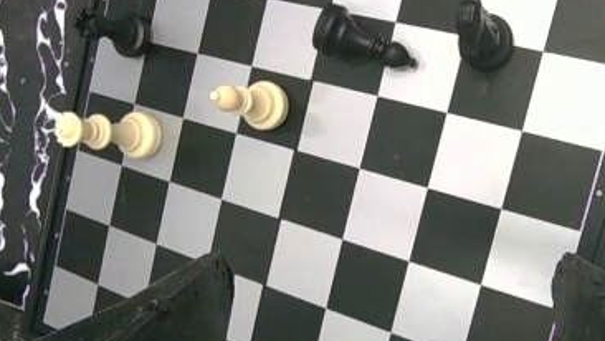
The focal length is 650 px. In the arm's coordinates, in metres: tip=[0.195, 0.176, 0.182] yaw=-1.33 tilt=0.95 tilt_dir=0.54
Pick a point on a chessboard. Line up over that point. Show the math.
Chessboard: pixel (395, 227)
Spot straight below the gripper: (517, 239)
Offset right in the picture: about -0.057 m
Offset up in the picture: about 0.004 m
Picture right, in the arm's axes = (cos(yaw), sin(yaw)) = (cos(-1.33), sin(-1.33)) = (0.238, -0.971)
Picture up, in the arm's axes = (-sin(yaw), cos(yaw)) = (0.971, 0.238)
Move = offset right * picture right + offset up * picture up = -0.057 * (0.238, -0.971) + 0.004 * (0.971, 0.238) = (-0.010, 0.056) m
Goal = tip + move = (0.195, 0.176) + (-0.010, 0.056) = (0.185, 0.232) m
Length of the move = sqrt((-0.010)^2 + 0.056^2) = 0.057 m
Lined up before the move (within 0.02 m)? 0.057 >= 0.02, so no
